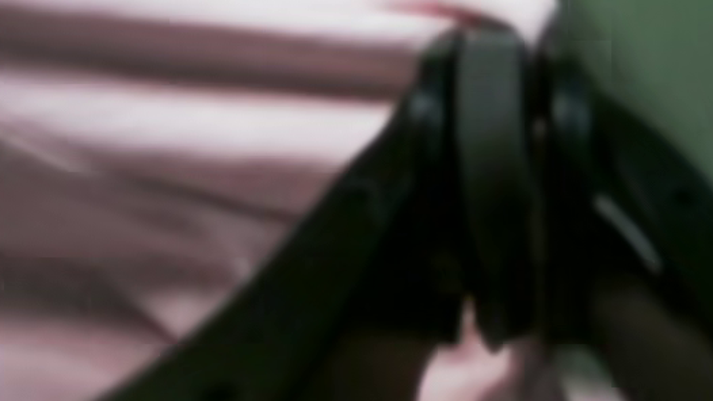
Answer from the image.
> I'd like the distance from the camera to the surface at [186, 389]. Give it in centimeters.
Approximately 6.4 cm.
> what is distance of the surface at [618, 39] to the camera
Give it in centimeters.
Roughly 24.5 cm.
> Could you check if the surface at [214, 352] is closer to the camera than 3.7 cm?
Nope.
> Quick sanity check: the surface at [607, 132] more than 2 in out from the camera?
Yep.
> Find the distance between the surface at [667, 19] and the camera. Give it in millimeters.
I'd estimate 245 mm.
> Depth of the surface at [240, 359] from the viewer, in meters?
It's about 0.067 m away.
